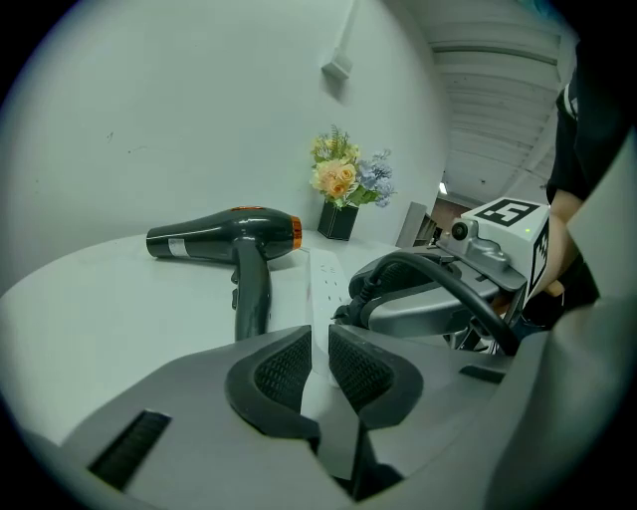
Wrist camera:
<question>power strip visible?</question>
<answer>yes</answer>
